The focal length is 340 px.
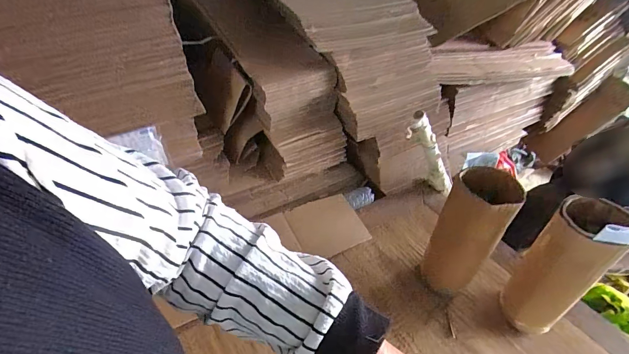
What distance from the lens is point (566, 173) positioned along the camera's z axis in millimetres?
1136

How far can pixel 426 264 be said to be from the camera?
798 mm

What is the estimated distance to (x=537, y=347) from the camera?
0.714 meters

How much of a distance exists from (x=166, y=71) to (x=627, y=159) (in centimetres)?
125.5

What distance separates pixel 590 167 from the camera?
1.063 metres

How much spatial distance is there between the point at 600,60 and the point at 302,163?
3.532ft

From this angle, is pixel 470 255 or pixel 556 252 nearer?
pixel 556 252

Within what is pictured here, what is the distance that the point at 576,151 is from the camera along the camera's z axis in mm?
1161

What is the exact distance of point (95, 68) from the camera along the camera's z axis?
0.637 meters

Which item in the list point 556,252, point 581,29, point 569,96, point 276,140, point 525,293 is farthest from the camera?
point 569,96

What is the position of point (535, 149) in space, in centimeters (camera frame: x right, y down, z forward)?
(113.1, -14.1, 171.9)

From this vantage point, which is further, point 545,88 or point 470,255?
point 545,88

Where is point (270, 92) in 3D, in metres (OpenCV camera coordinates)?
(-0.099, -0.189, 0.752)

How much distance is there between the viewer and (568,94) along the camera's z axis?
120.6cm

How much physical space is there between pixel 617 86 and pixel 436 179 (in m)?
0.941

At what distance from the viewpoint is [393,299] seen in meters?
0.793

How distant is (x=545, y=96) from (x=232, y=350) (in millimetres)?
1304

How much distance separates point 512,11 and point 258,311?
3.240ft

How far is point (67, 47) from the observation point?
0.598 meters

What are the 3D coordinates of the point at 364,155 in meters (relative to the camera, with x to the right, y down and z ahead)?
(0.143, -0.062, 0.965)

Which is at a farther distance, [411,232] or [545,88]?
[545,88]

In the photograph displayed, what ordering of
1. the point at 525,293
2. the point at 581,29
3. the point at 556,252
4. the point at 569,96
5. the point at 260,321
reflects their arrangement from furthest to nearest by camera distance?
the point at 569,96 > the point at 581,29 > the point at 525,293 > the point at 556,252 > the point at 260,321

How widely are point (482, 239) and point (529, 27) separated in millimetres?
695
